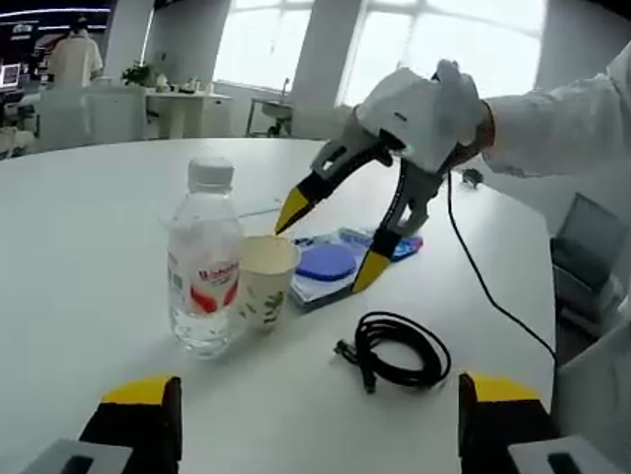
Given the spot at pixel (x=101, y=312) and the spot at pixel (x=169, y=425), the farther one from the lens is the spot at pixel (x=101, y=312).
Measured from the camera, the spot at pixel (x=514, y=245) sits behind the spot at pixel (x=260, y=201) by 15.9 centimetres.
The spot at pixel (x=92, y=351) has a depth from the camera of 22.3 centimetres.
